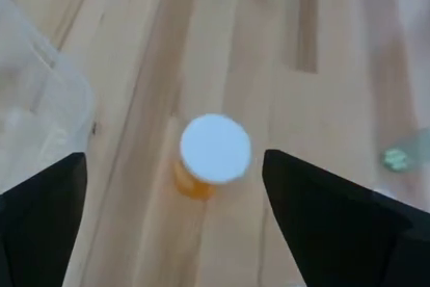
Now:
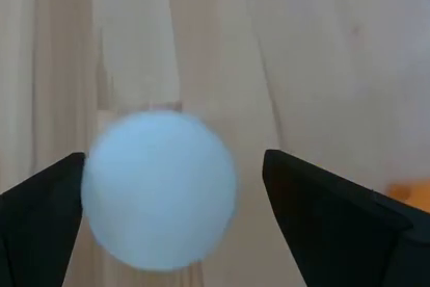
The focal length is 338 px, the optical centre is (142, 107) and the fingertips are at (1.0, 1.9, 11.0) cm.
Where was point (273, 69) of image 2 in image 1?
[273, 127]
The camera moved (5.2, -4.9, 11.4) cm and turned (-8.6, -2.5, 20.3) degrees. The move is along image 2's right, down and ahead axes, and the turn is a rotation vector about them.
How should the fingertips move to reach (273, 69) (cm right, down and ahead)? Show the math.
In image 1: (273, 127)
Lens distortion: small
Corrected for the turn = (273, 127) rotated by (8.6, 2.5, -20.3) degrees = (281, 26)
Shift in y = 26 − 69 = -43 px
Pixels from centre = 26 − 107 = -81 px
Depth = (focal length × move down − pixels from centre × move ahead) / shift = (338 × (-4.9) − (-81) × 11.4) / (-43) = (-1656.2 − (-923.4)) / (-43) = -732.8 / (-43) = 17.0 cm
Right of the camera = (x − centre x) × depth / focal length = (273 − 142) × 17.0 / 338 = 6.6 cm
Down from the camera = (y − centre y) × depth / focal length = (69 − 107) × 17.0 / 338 = -1.9 cm
Offset = (right, down, depth) − fingertips = (6.6, -1.9, 17.0) − (1.0, 1.9, 11.0) = (5.6, -3.8, 6.0) cm
Between the fingers? no
